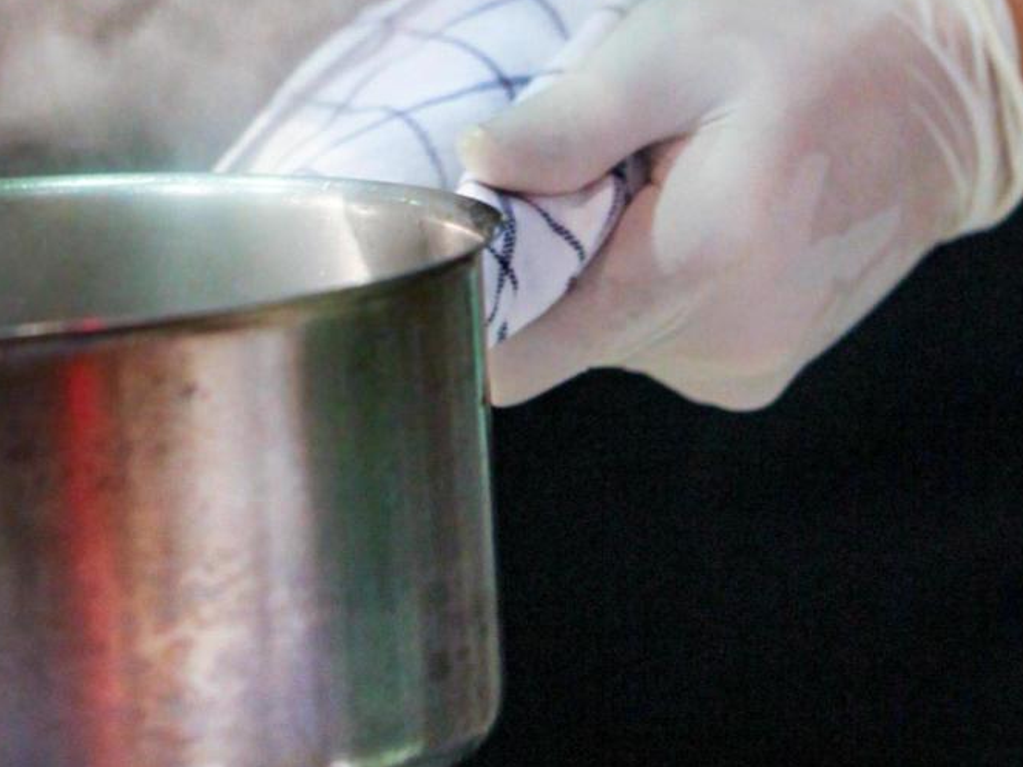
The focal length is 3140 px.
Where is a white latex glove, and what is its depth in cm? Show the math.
Location: (769, 162)
Edges: (489, 368), (1006, 14)
Span in the image = √((1006 - 489)² + (368 - 14)²) = 627 px
True span ≈ 12.4 cm
Depth = focal length · true span / span in the image = 3140 · 12.4 / 627 = 62.1 cm
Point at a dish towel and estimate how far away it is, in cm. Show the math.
Location: (452, 91)
Edges: (269, 104), (642, 156)
Span in the image = √((642 - 269)² + (156 - 104)²) = 377 px
True span ≈ 7.0 cm
Depth = focal length · true span / span in the image = 3140 · 7.0 / 377 = 58.3 cm
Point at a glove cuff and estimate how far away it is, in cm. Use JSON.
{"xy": [972, 62], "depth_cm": 64.6}
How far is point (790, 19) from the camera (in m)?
0.627
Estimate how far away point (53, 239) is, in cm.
45.2
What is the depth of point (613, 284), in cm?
58.8
